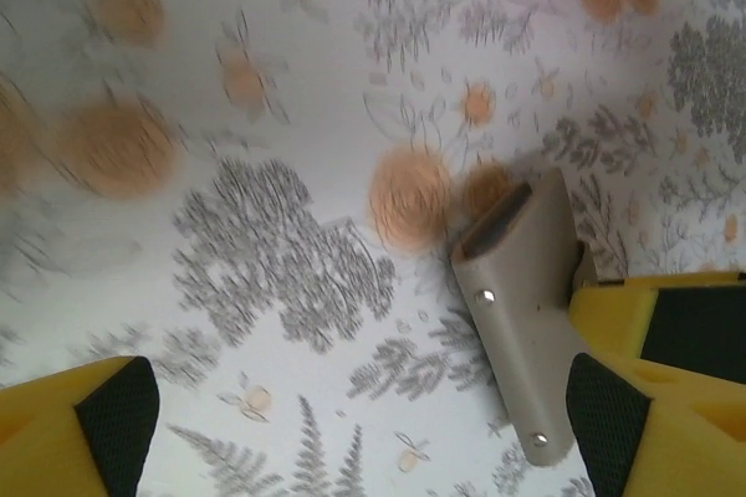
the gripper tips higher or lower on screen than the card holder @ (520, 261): Lower.
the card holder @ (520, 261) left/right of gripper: Right.
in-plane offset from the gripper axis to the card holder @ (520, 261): 6cm to the right, 3cm down.
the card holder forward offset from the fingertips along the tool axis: 9cm.
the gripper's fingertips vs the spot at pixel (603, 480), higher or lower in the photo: Higher.
